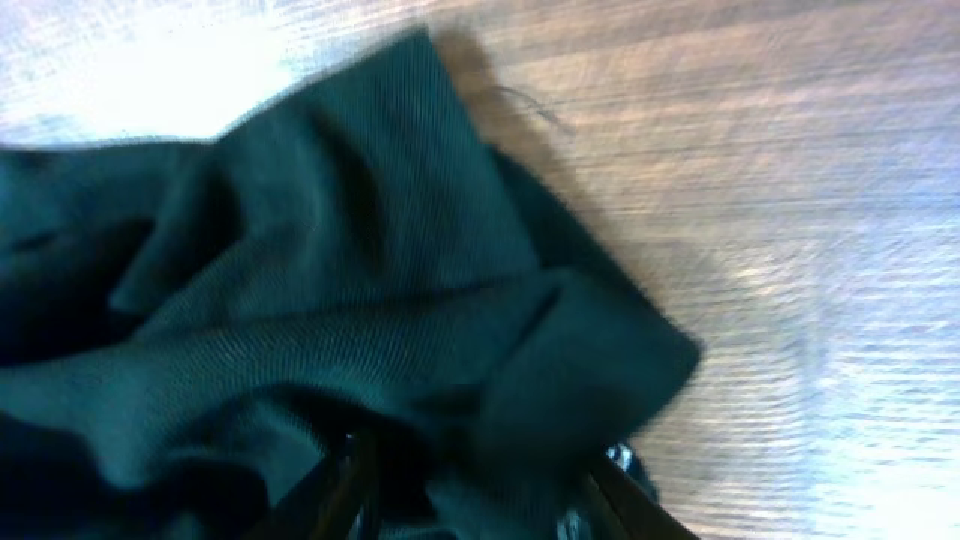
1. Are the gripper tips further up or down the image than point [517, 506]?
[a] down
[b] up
[b] up
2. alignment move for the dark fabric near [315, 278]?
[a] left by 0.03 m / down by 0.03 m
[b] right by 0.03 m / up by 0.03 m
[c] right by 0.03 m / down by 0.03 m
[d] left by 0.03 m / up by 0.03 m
[d] left by 0.03 m / up by 0.03 m
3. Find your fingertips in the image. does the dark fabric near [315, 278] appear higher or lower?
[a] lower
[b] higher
[b] higher
